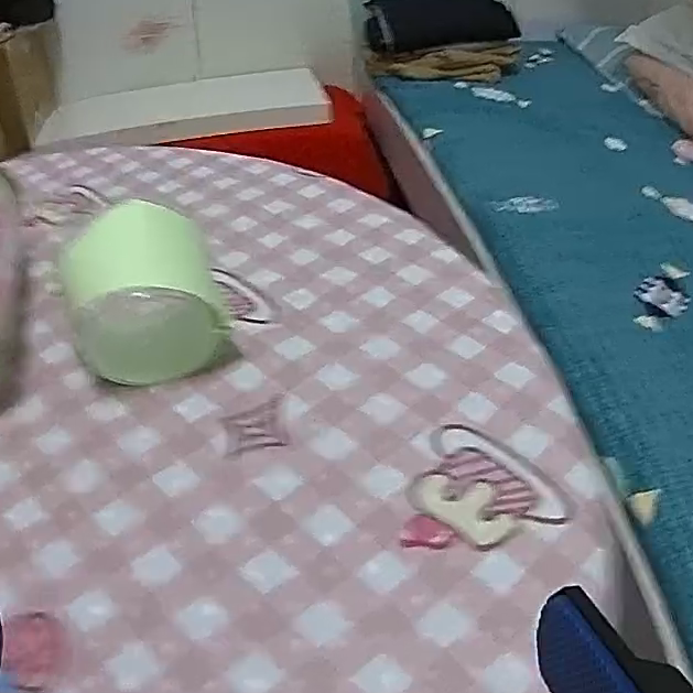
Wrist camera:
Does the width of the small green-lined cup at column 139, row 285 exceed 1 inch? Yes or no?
yes

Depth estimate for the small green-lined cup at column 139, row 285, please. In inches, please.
about 9.1 inches

